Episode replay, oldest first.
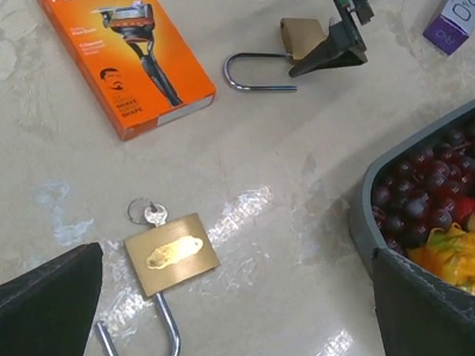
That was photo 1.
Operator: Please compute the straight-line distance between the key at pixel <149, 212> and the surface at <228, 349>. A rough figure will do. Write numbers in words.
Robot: Thirteen centimetres.
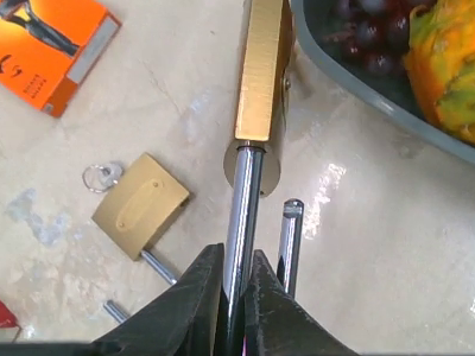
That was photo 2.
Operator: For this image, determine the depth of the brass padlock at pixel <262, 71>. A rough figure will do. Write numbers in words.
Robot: Twelve centimetres.
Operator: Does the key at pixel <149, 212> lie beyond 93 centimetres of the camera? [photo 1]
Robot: No.
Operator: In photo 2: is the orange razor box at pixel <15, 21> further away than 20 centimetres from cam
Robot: Yes.
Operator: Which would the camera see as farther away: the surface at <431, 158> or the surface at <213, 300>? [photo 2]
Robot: The surface at <431, 158>.
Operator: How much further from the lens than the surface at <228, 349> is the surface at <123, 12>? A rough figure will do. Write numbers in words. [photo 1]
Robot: Eight centimetres.
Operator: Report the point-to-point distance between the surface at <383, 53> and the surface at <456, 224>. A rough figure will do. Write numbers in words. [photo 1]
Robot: Twenty-five centimetres.
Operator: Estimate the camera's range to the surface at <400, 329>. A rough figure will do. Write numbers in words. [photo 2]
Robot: Thirty centimetres.
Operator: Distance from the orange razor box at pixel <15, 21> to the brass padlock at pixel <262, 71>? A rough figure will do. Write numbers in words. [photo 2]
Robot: Thirty-six centimetres.
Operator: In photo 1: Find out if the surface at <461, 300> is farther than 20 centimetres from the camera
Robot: No.
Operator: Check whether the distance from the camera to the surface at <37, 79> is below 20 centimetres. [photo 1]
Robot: No.
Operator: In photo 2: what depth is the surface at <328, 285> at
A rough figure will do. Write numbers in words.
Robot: Thirty-two centimetres.
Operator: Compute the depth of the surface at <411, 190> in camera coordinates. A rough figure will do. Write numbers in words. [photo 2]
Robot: Thirty-two centimetres.
